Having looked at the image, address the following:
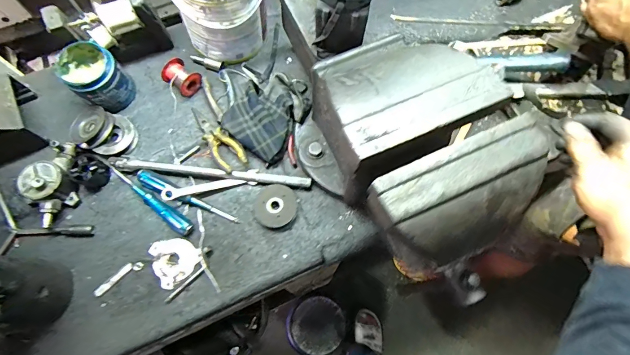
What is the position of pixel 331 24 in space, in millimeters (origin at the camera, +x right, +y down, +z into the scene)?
(23, -216, 491)

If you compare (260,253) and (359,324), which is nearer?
(260,253)

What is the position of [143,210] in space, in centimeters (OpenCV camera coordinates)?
(-31.4, 5.9, 63.5)

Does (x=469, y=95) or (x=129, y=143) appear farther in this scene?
(x=129, y=143)

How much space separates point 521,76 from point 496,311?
0.924 m

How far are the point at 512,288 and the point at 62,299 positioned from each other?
132.8 cm

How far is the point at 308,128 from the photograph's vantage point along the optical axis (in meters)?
0.642

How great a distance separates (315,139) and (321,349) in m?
0.895

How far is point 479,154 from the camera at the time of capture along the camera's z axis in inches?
14.64

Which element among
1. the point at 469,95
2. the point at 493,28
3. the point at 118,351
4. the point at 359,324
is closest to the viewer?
the point at 469,95

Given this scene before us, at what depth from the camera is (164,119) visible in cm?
67.5

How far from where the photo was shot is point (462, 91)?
1.316ft

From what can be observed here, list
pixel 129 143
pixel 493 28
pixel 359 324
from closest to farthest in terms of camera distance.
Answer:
pixel 129 143, pixel 493 28, pixel 359 324

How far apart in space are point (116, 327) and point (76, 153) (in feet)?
1.035

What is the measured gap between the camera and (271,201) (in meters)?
0.609

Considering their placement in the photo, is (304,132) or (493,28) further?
(493,28)

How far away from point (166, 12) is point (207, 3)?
45.6 cm

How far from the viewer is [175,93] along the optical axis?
685mm

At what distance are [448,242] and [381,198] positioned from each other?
0.326 ft

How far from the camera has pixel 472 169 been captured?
14.52 inches

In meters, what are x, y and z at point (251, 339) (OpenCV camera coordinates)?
(-0.168, 0.431, 0.929)

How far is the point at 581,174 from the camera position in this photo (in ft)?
1.089

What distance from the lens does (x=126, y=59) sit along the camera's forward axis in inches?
27.38
